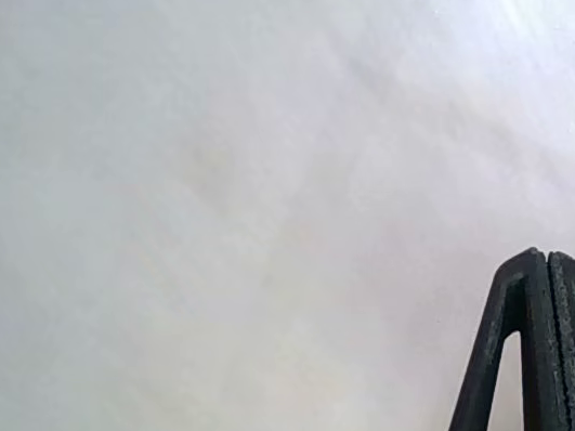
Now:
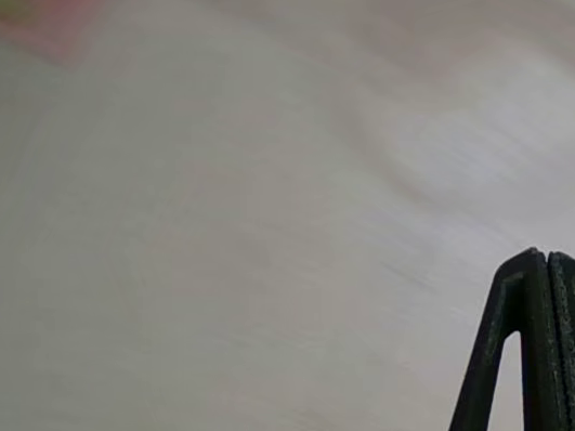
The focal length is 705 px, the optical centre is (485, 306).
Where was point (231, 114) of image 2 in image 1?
out of view
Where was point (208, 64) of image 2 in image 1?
out of view
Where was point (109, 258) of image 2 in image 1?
out of view
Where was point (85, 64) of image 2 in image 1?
out of view
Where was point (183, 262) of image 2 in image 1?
out of view
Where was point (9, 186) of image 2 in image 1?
out of view
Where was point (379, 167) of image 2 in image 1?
out of view
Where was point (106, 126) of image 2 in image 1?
out of view
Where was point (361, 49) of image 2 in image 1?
out of view
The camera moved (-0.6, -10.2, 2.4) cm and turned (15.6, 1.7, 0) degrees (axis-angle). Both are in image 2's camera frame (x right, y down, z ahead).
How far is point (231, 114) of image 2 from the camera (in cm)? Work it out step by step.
In image 1: out of view, so can't triangulate
Estimated depth ≈ 42.2 cm
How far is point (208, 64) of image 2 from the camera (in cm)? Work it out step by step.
In image 1: out of view, so can't triangulate
Estimated depth ≈ 42.5 cm
